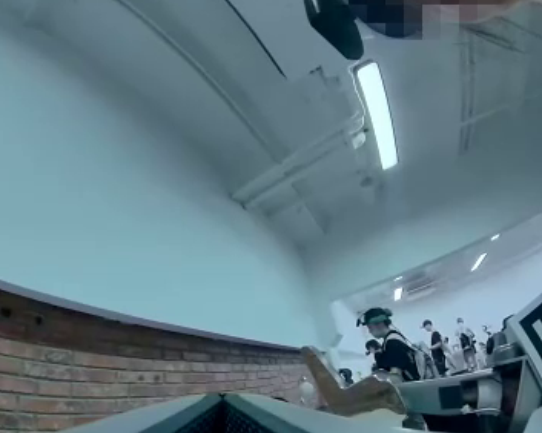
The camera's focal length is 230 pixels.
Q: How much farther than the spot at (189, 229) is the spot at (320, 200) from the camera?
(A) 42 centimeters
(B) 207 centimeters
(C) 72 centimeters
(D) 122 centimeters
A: (B)
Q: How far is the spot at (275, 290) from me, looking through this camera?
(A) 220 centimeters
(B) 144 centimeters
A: (A)
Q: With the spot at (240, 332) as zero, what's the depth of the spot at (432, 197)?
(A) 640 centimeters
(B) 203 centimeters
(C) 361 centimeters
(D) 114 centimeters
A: (B)
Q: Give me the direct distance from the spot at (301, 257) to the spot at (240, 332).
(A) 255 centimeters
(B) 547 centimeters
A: (A)
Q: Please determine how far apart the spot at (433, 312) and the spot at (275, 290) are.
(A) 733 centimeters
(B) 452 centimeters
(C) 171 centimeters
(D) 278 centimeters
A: (B)
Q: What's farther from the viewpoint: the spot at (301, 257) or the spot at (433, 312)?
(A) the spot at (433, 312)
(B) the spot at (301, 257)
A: (A)
